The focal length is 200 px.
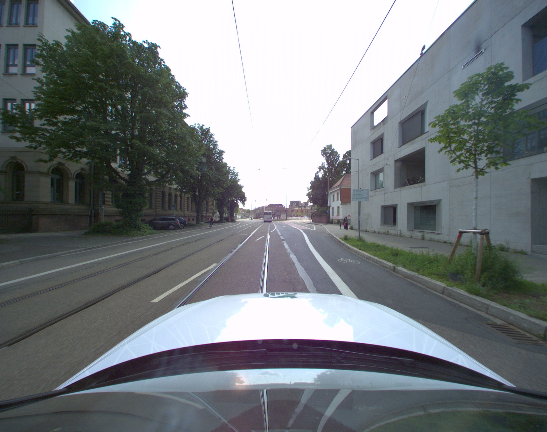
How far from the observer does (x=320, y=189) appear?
60.7m

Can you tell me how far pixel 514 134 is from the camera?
4530 millimetres

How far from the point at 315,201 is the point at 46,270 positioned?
206 feet

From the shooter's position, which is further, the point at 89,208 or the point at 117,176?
the point at 89,208

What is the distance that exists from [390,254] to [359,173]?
1859 cm

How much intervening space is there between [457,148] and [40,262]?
547 inches

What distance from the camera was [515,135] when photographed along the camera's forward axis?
15.2 feet

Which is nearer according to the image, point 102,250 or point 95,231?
point 102,250

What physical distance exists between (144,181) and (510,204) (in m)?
24.0

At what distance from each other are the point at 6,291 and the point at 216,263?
4.40 meters

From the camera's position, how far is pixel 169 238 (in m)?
14.5

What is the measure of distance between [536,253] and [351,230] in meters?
16.5

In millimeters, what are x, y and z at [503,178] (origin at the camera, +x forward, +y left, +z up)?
(9362, -10347, 1644)

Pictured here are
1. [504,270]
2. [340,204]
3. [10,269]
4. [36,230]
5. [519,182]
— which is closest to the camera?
[504,270]

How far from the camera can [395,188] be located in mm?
17686

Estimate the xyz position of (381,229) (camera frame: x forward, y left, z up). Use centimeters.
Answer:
(1971, -1008, -142)

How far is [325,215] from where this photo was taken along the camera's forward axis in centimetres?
5066

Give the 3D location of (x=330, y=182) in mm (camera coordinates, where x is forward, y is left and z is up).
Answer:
(64132, -16760, 9926)

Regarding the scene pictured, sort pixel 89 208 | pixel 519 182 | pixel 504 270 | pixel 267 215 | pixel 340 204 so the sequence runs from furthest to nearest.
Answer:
pixel 267 215, pixel 340 204, pixel 89 208, pixel 519 182, pixel 504 270

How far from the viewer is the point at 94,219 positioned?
66.5 ft

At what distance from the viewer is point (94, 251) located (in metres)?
9.44

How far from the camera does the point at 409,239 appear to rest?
14266mm

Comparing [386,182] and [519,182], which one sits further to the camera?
[386,182]
